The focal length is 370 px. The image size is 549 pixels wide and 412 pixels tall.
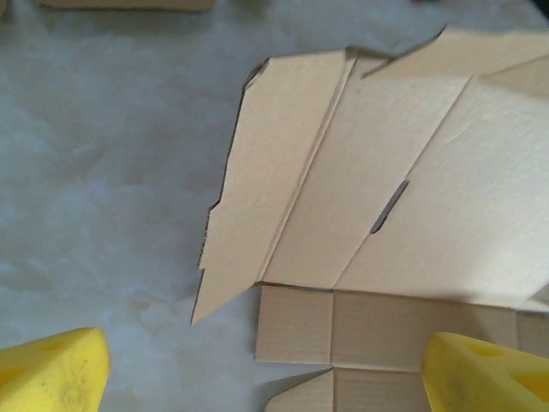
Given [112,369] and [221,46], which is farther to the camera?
[221,46]

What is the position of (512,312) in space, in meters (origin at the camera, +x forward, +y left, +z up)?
(0.280, -0.179, -0.080)

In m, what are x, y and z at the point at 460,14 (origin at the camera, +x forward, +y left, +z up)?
(0.374, -0.185, 0.190)

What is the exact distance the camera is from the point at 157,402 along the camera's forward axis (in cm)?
20.3

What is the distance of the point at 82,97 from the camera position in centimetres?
24.7

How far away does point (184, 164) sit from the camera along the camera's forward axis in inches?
9.88

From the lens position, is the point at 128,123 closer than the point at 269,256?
No

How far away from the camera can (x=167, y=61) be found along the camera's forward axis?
272 mm

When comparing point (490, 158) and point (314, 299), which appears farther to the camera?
point (314, 299)

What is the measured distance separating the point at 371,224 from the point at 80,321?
0.173 meters

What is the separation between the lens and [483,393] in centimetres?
7.1

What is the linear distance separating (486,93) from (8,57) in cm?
28.4

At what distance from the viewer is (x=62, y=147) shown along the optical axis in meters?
0.233

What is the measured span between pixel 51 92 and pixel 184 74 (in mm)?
90

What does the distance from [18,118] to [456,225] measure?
276mm

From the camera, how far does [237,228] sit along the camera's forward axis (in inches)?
6.50

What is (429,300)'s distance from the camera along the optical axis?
266 mm

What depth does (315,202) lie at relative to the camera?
0.184m

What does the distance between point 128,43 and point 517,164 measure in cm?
26.0

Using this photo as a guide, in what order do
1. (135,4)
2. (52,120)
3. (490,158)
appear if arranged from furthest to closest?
(135,4) → (52,120) → (490,158)

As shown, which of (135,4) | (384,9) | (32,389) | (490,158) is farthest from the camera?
(384,9)

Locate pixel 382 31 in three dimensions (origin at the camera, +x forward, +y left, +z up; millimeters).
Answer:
(339, -98, 157)

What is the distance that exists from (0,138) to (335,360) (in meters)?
0.254
